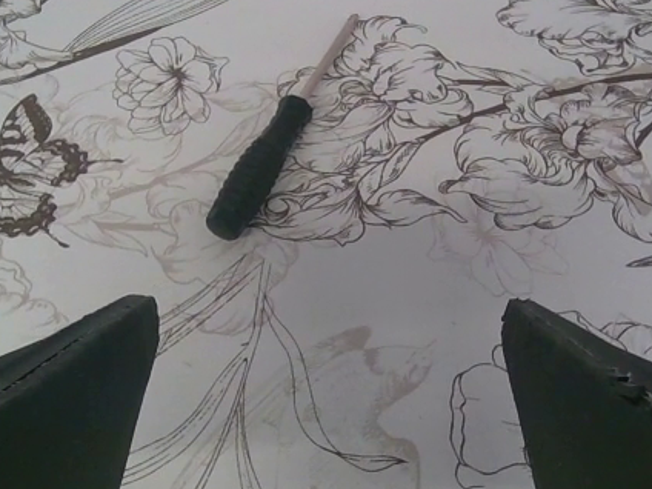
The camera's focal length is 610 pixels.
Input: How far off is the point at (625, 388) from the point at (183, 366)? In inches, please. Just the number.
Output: 6.6
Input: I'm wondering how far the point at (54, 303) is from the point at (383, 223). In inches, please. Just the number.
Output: 5.3
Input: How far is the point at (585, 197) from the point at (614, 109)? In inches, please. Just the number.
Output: 2.2
